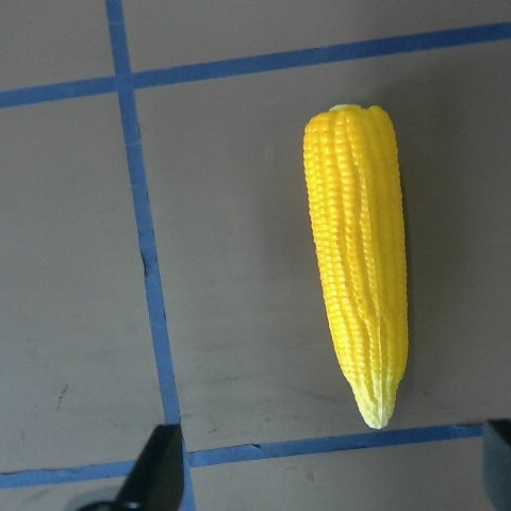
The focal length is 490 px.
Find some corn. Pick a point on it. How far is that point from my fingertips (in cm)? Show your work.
Where the fingertips would meet: at (328, 433), depth ≈ 16.0 cm
Corn: at (349, 138), depth ≈ 25.8 cm
Ahead = object depth - fingertip depth = 25.8 - 16.0 = 9.8 cm
Right of the fingertips ≈ 1.8 cm
Down from the fingertips ≈ -11.9 cm
Distance = sqrt(ahead^2 + right^2 + down^2) = sqrt(9.8^2 + 1.8^2 + (-11.9)^2) = 15.5 cm
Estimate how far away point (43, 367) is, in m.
0.315
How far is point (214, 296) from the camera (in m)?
0.308
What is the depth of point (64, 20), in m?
0.295
